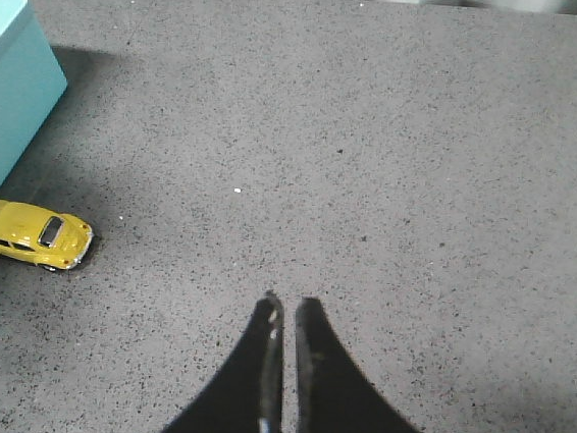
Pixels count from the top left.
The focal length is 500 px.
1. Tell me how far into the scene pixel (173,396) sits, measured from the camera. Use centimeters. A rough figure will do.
around 35 centimeters
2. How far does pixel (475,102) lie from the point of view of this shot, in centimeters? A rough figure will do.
around 46 centimeters
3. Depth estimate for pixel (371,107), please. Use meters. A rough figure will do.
around 0.47 meters
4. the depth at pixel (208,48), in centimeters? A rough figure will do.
around 54 centimeters
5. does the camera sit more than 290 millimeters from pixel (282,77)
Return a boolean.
true
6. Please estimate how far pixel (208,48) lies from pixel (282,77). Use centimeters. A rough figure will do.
around 10 centimeters
